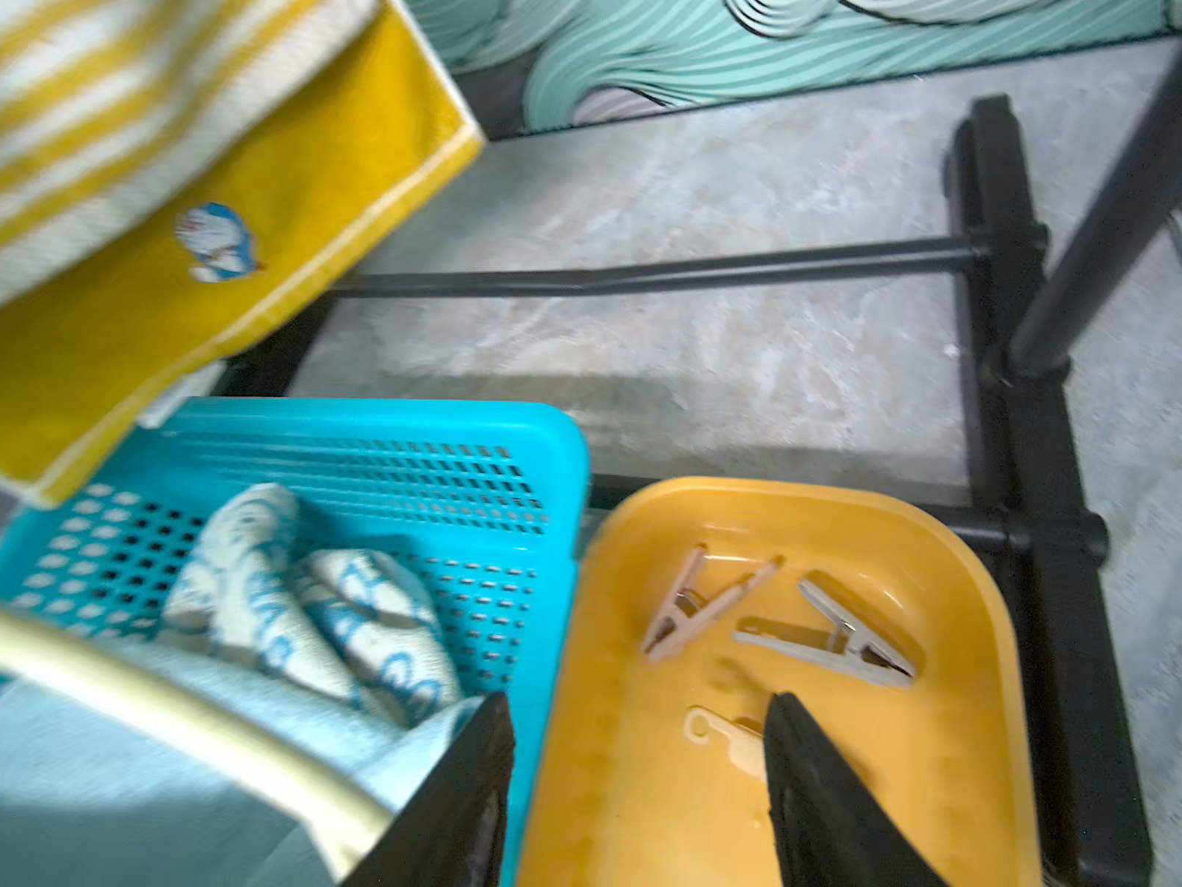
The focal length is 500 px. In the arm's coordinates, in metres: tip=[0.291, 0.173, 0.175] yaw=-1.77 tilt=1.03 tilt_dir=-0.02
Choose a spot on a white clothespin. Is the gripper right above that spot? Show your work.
White clothespin: pixel (685, 614)
Going straight down, the gripper lands at: (732, 744)
Error right in the image: about -0.017 m
Error up in the image: about 0.054 m
Image right, in the arm's axes = (cos(yaw), sin(yaw)) = (cos(-1.77), sin(-1.77)) = (-0.198, -0.980)
Image up, in the arm's axes = (-sin(yaw), cos(yaw)) = (0.980, -0.198)
Move = error right * image right + error up * image up = -0.017 * (-0.198, -0.980) + 0.054 * (0.980, -0.198) = (0.056, 0.006) m
Target = tip + move = (0.291, 0.173) + (0.056, 0.006) = (0.347, 0.179) m
Length of the move = sqrt(0.056^2 + 0.006^2) = 0.056 m
Lined up (within 0.02 m)? 0.056 >= 0.02, so no
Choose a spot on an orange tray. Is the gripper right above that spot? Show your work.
Orange tray: pixel (646, 811)
Going straight down, the gripper lands at: (732, 744)
Error right in the image: about -0.042 m
Error up in the image: about -0.026 m
Image right, in the arm's axes = (cos(yaw), sin(yaw)) = (cos(-1.77), sin(-1.77)) = (-0.198, -0.980)
Image up, in the arm's axes = (-sin(yaw), cos(yaw)) = (0.980, -0.198)
Move = error right * image right + error up * image up = -0.042 * (-0.198, -0.980) + (-0.026) * (0.980, -0.198) = (-0.017, 0.046) m
Target = tip + move = (0.291, 0.173) + (-0.017, 0.046) = (0.274, 0.219) m
Length of the move = sqrt((-0.017)^2 + 0.046^2) = 0.049 m
Lined up (within 0.02 m)? 0.049 >= 0.02, so no
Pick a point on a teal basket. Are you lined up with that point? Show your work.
Teal basket: pixel (453, 485)
Going straight down, the gripper lands at: (732, 744)
Error right in the image: about -0.134 m
Error up in the image: about 0.114 m
Image right, in the arm's axes = (cos(yaw), sin(yaw)) = (cos(-1.77), sin(-1.77)) = (-0.198, -0.980)
Image up, in the arm's axes = (-sin(yaw), cos(yaw)) = (0.980, -0.198)
Move = error right * image right + error up * image up = -0.134 * (-0.198, -0.980) + 0.114 * (0.980, -0.198) = (0.138, 0.109) m
Target = tip + move = (0.291, 0.173) + (0.138, 0.109) = (0.429, 0.282) m
Length of the move = sqrt(0.138^2 + 0.109^2) = 0.176 m
Lined up (within 0.02 m)? 0.176 >= 0.02, so no
